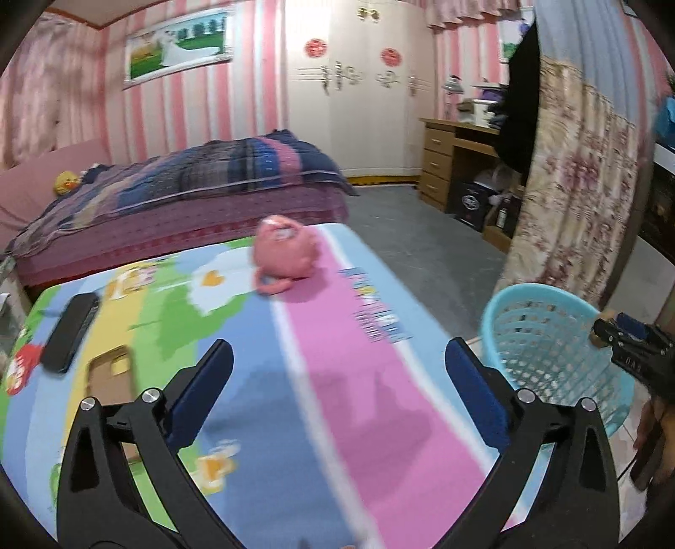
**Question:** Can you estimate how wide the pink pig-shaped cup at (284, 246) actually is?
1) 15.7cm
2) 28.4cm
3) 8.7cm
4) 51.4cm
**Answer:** 3)

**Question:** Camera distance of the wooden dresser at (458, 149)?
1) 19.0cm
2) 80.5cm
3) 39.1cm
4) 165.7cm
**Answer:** 4)

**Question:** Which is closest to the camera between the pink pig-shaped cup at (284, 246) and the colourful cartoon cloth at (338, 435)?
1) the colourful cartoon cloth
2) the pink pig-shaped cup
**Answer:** 1)

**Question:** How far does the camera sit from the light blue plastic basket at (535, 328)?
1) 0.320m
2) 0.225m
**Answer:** 1)

